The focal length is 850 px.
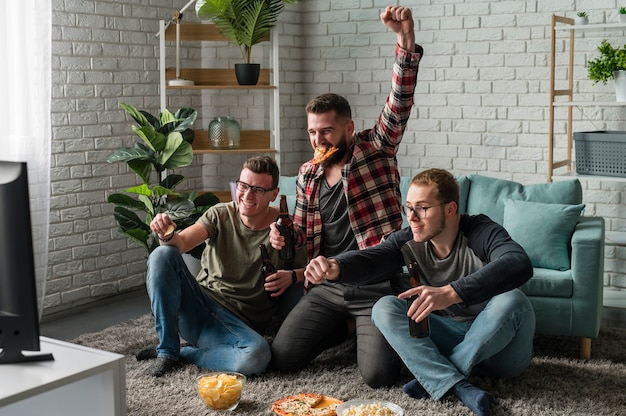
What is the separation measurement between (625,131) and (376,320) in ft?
7.66

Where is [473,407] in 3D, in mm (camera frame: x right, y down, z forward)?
(590, 734, 3123)

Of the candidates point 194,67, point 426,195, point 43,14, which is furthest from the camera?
point 194,67

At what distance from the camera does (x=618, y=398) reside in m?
3.36

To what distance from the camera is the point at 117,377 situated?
2248 mm

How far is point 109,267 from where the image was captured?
5.39 meters

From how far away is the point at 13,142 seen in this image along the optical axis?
4.55 metres

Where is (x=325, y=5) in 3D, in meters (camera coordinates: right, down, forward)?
(0.09, -1.45, 6.07)

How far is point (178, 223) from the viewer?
457 centimetres

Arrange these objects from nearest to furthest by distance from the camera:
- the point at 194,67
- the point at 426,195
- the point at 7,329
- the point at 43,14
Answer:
the point at 7,329 < the point at 426,195 < the point at 43,14 < the point at 194,67

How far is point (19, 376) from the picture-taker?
2.12m

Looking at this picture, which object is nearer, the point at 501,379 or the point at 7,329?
the point at 7,329

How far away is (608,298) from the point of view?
5012mm

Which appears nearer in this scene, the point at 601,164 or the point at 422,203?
the point at 422,203

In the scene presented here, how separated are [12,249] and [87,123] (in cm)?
323

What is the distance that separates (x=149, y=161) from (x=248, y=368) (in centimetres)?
154

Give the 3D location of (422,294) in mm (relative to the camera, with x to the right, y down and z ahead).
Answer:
(380, 301, 2951)

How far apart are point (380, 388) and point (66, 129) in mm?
2633

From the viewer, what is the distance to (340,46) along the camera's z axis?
605 centimetres

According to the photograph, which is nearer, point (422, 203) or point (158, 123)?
point (422, 203)

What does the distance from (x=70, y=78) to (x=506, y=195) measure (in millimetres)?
2618

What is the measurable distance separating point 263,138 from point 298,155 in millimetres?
786

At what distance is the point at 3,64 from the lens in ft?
14.7
